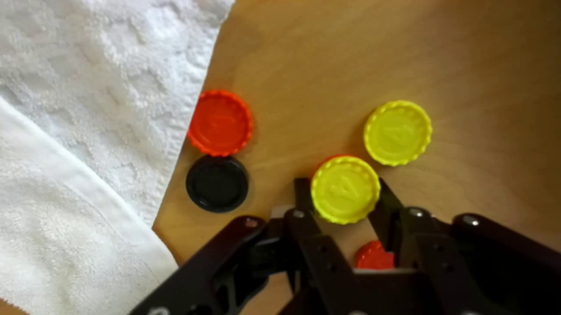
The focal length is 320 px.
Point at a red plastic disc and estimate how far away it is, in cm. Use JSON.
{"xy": [221, 128], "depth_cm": 15.2}
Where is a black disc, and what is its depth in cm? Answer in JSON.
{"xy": [217, 175], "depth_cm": 16.1}
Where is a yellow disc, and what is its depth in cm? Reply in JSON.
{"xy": [398, 129], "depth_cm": 15.3}
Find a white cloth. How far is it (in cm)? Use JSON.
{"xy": [106, 58], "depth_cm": 12.0}
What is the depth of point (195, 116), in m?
0.149
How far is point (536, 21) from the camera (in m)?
0.138
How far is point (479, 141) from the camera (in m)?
0.160
